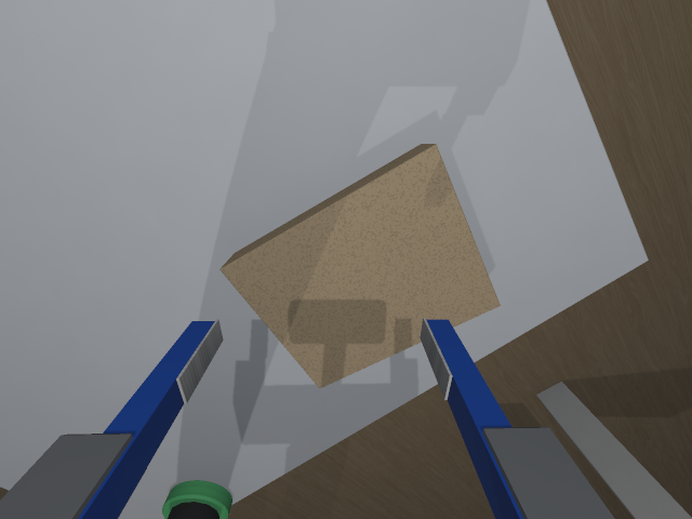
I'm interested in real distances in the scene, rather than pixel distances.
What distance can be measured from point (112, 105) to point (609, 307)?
5.624 ft

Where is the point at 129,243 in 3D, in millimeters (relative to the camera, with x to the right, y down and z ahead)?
(-198, -14, 251)

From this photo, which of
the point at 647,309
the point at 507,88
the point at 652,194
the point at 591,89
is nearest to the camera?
the point at 507,88

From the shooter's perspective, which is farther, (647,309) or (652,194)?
(647,309)

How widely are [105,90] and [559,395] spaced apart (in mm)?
1845

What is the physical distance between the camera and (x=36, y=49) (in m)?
0.194

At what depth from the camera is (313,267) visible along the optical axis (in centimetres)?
22.7

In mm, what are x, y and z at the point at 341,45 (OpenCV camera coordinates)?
(-4, -155, 201)

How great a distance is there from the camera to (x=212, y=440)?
0.358 metres

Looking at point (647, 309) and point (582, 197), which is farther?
point (647, 309)

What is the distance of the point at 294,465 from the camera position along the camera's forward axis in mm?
384

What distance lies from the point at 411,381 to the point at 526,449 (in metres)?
0.263

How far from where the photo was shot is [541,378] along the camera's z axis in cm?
137.5

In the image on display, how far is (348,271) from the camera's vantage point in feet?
0.753

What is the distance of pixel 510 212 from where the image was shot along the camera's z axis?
0.255 m

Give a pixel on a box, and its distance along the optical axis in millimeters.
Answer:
(367,268), 229 millimeters

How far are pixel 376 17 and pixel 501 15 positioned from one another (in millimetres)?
89

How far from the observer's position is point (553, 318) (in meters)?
1.233
